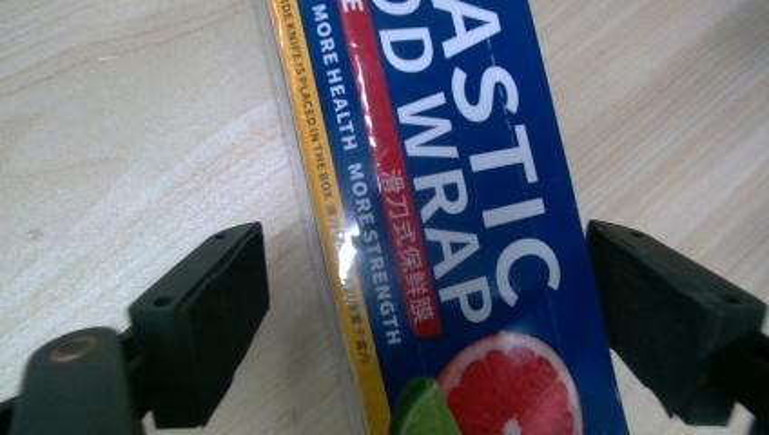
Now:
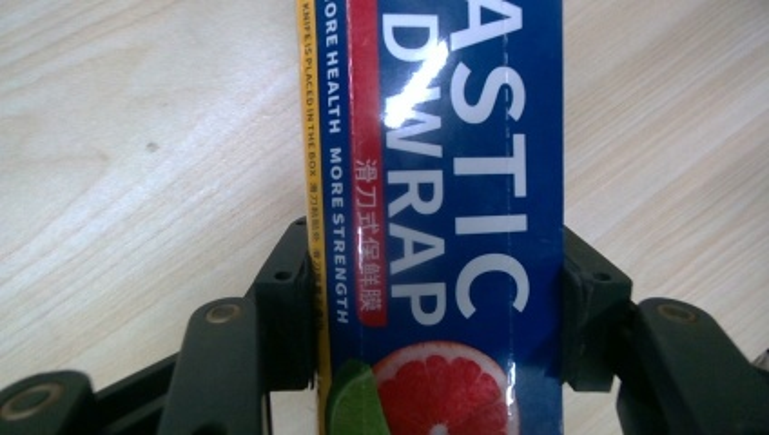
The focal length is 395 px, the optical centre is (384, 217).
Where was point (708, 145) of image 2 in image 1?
[716, 197]
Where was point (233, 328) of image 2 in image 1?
on the gripper
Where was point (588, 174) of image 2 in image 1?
hidden
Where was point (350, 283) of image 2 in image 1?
moved
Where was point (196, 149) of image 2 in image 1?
[94, 234]
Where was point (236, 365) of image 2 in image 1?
on the gripper
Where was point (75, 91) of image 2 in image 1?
out of view
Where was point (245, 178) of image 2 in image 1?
[156, 267]
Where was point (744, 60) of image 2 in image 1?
[737, 104]
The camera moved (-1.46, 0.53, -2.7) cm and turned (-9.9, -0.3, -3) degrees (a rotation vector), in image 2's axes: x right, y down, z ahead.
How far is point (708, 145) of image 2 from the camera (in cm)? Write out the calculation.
Match in image 1: (716, 197)
Lens distortion: small
Corrected for the turn = (716, 197) rotated by (9.9, 0.3, 3) degrees = (729, 145)
Disparity in x = 729 - 708 = 21 px
Pixels from centre = 729 - 384 = 345 px
Depth = (focal length * move right - pixels from centre * move ahead) / disparity = (395 * (-1.46) - 345 * (-2.7)) / 21 = (-576.7 - (-931.5)) / 21 = 354.8 / 21 = 16.9 cm
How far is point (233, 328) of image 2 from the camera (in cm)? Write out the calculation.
Match in image 1: it moves with the camera, so can't triangulate
Depth ≈ 6.2 cm
